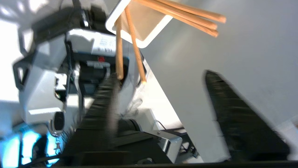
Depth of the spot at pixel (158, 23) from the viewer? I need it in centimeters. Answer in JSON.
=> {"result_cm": 21.6}
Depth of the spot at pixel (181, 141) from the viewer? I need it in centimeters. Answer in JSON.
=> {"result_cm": 50.6}
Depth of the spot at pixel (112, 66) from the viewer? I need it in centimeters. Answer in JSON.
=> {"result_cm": 71.1}
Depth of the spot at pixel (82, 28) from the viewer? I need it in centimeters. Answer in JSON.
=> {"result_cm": 53.2}
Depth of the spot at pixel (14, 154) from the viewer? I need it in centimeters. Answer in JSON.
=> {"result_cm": 137.9}
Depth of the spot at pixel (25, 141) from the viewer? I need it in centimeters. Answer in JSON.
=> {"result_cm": 138.2}
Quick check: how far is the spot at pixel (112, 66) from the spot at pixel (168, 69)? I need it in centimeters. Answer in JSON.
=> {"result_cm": 52.4}
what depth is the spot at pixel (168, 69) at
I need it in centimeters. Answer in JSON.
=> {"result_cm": 23.3}
